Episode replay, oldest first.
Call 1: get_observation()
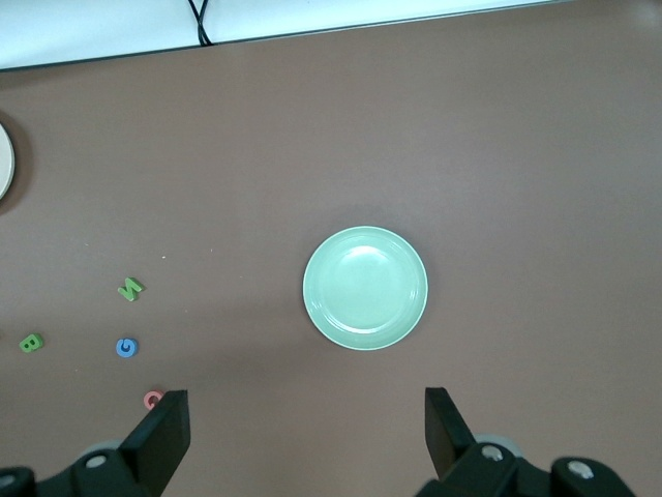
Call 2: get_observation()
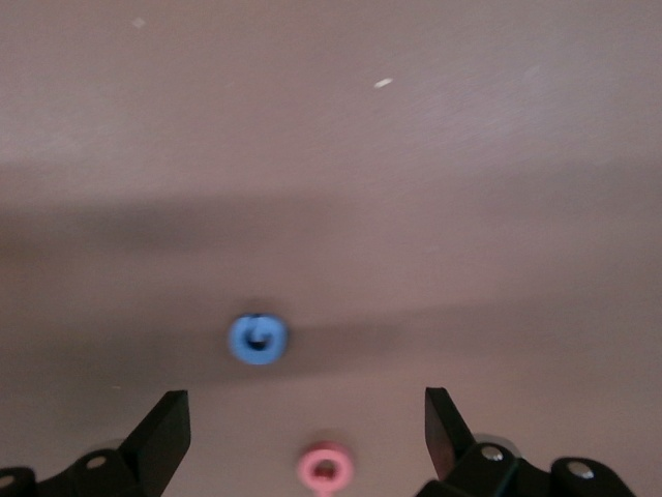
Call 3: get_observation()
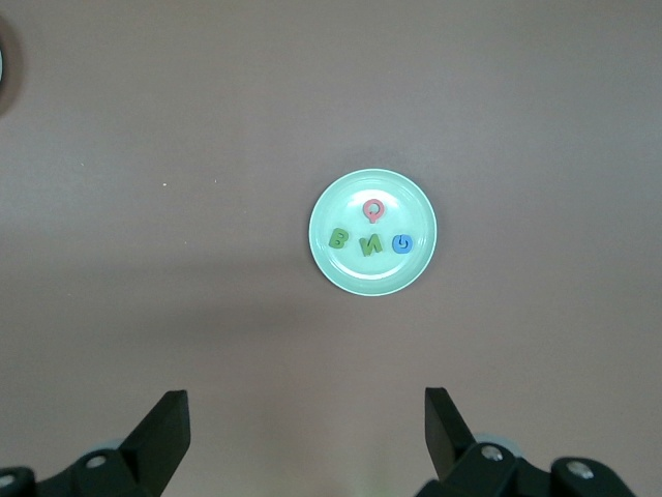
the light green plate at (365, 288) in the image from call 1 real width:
20.1 cm
